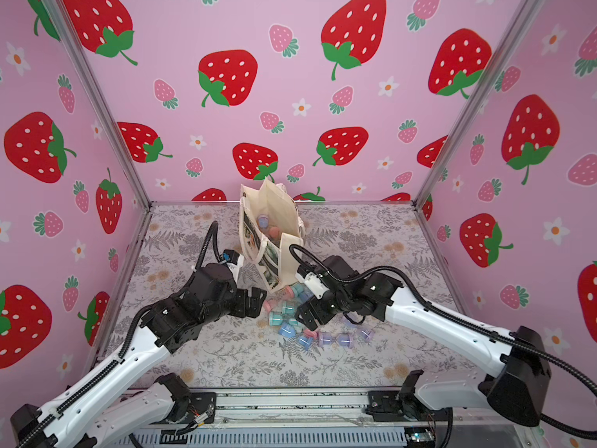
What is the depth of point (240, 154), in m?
1.09
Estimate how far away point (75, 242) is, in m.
0.82
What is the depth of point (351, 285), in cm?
59.6
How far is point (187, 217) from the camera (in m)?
1.19
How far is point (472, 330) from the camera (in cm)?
44.9
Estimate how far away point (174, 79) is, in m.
0.89
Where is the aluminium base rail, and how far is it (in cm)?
(376, 416), 73.5 cm
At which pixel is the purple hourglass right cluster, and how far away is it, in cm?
(372, 337), 85.8 cm
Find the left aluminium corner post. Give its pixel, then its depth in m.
(80, 57), 0.799 m
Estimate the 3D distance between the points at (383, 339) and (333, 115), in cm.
74.0
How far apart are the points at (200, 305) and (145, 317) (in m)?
0.09
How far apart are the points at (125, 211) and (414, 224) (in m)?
1.15
